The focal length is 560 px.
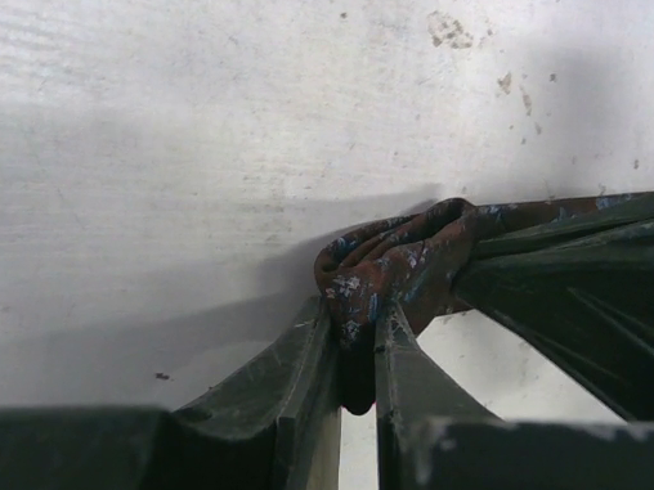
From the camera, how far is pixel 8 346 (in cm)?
12.2

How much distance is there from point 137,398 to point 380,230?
8.0cm

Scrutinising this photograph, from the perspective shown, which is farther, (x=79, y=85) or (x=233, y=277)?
(x=233, y=277)

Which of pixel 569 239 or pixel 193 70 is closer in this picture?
pixel 193 70

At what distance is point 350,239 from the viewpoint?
0.158 m

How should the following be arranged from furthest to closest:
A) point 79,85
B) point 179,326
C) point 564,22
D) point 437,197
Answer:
point 564,22 > point 437,197 > point 179,326 > point 79,85

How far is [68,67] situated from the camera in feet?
0.394

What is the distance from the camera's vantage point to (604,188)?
264mm

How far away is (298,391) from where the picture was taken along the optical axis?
85mm

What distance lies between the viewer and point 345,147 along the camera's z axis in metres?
0.166

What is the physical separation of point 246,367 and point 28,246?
0.058 m

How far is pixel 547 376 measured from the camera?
260 millimetres

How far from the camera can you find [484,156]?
0.672ft

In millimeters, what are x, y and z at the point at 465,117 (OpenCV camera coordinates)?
(50, -45, 195)

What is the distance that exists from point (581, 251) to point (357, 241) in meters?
0.069

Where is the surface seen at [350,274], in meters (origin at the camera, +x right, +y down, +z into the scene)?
(0.006, 0.007, 0.128)

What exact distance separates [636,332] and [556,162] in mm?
97

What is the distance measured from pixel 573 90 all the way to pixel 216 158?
0.553ft

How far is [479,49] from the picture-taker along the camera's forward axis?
0.194m

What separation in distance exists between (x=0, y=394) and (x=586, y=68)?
0.796 feet

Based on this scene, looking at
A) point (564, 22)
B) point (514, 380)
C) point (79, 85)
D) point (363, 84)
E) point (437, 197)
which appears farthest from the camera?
point (514, 380)

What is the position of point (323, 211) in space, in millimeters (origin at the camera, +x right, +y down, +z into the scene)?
(0, -10, 165)
